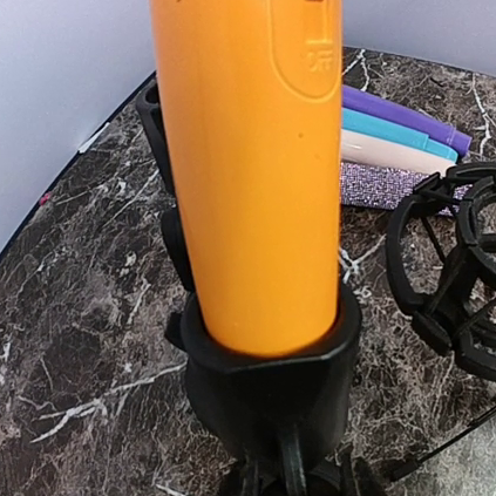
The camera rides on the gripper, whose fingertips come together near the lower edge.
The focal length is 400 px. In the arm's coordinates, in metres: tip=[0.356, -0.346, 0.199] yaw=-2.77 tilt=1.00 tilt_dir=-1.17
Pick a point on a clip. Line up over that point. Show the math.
Clip: pixel (271, 367)
Where the gripper would land: (312, 490)
Error right in the image ≈ -0.004 m
Error up in the image ≈ 0.019 m
Image right, in the arm's axes = (cos(yaw), sin(yaw)) = (cos(-2.77), sin(-2.77)) = (-0.932, -0.363)
Image up, in the arm's axes = (-sin(yaw), cos(yaw)) = (0.363, -0.932)
Move = error right · image right + error up · image up = -0.004 · (-0.932, -0.363) + 0.019 · (0.363, -0.932) = (0.011, -0.016) m
Target = tip + move = (0.356, -0.346) + (0.011, -0.016) = (0.367, -0.362) m
Length of the move = √(0.011² + (-0.016)²) = 0.019 m
Lined up already (within 0.02 m)? 0.019 < 0.02, so yes
